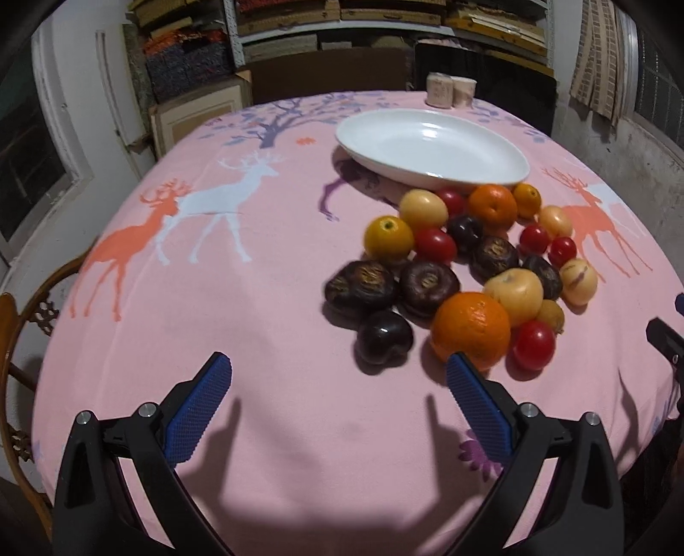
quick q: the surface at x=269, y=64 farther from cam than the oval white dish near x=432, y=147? Yes
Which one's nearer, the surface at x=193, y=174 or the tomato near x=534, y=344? The tomato near x=534, y=344
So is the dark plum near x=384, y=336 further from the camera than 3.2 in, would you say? Yes
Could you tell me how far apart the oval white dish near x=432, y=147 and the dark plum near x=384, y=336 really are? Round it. 31 cm
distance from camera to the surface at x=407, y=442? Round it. 11 cm
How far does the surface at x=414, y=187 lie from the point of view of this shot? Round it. 26 cm
